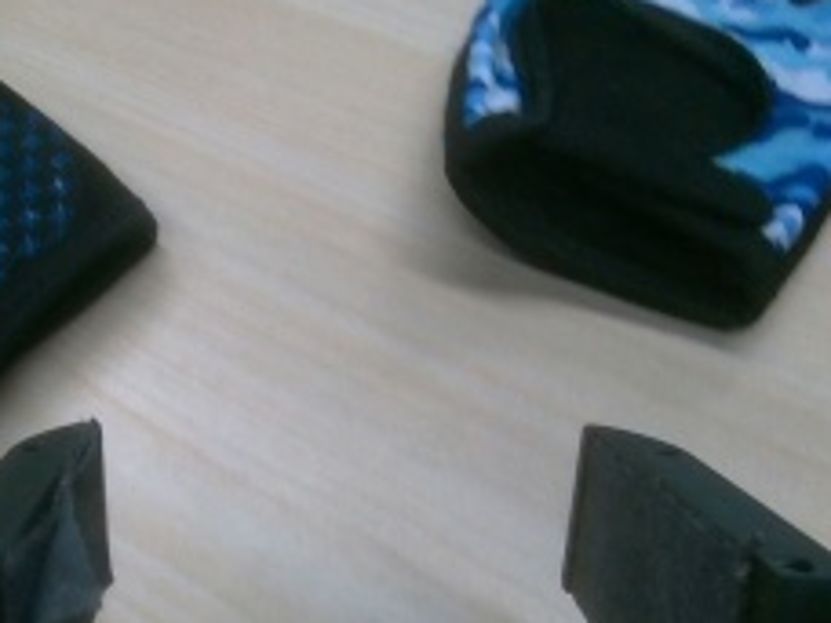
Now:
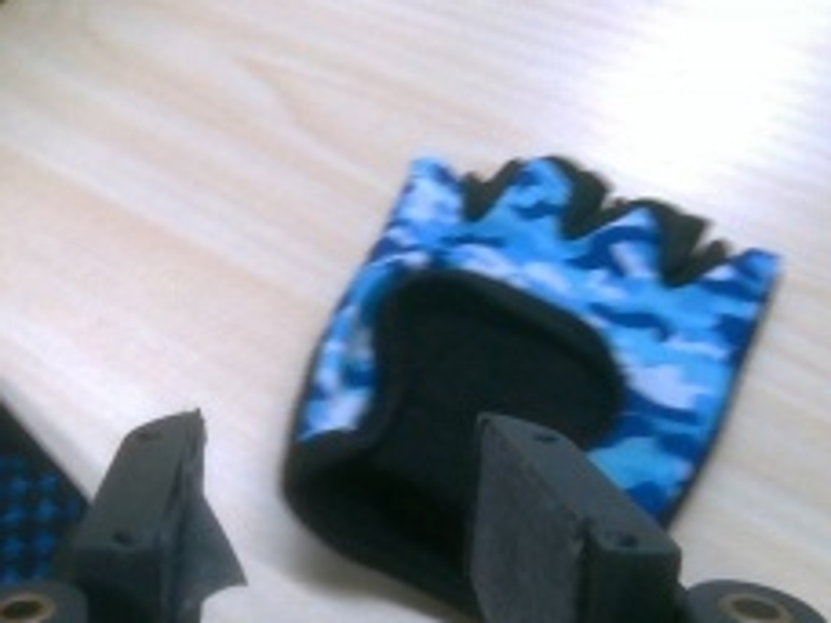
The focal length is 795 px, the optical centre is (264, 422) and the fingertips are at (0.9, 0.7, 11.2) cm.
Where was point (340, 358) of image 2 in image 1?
[489, 60]
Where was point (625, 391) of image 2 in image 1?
[771, 92]
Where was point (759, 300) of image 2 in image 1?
out of view
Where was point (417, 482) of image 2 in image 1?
[590, 160]
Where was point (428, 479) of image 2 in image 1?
[600, 156]
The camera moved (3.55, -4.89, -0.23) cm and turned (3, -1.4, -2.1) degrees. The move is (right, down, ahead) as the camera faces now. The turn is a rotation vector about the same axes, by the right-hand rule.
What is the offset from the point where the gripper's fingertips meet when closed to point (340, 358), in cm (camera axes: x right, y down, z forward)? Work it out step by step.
Match in image 1: (489, 60)
Lens distortion: small
With the camera's turn undone = (489, 60) rotated by (-3, 1.4, 2.1) degrees = (517, 115)
Disparity in y = 115 - 358 = -243 px
Pixels from centre = 115 - 422 = -307 px
Depth = (focal length * move down - pixels from centre * move ahead) / disparity = (795 * (-4.89) - (-307) * (-0.23)) / (-243) = (-3887.55 - 70.61) / (-243) = -3958.16 / (-243) = 16.3 cm
Right of the camera = (x - centre x) * depth / focal length = (340 - 264) * 16.3 / 795 = 1.6 cm
Down from the camera = (y - centre y) * depth / focal length = (358 - 422) * 16.3 / 795 = -1.3 cm
Offset = (right, down, depth) - fingertips = (1.6, -1.3, 16.3) - (0.9, 0.7, 11.2) = (0.7, -2.0, 5.1) cm
Would closing now pinch that exact spot? no
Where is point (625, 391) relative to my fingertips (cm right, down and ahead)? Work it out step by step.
Match in image 1: (771, 92)
Lens distortion: small
With the camera's turn undone = (771, 92) rotated by (-3, 1.4, 2.1) degrees = (799, 154)
Disparity in y = 154 - 391 = -237 px
Pixels from centre = 154 - 422 = -268 px
Depth = (focal length * move down - pixels from centre * move ahead) / disparity = (795 * (-4.89) - (-268) * (-0.23)) / (-237) = (-3887.55 - 61.64) / (-237) = -3949.19 / (-237) = 16.7 cm
Right of the camera = (x - centre x) * depth / focal length = (625 - 264) * 16.7 / 795 = 7.6 cm
Down from the camera = (y - centre y) * depth / focal length = (391 - 422) * 16.7 / 795 = -0.7 cm
Offset = (right, down, depth) - fingertips = (7.6, -0.7, 16.7) - (0.9, 0.7, 11.2) = (6.7, -1.4, 5.5) cm
Would closing now pinch that exact spot? no
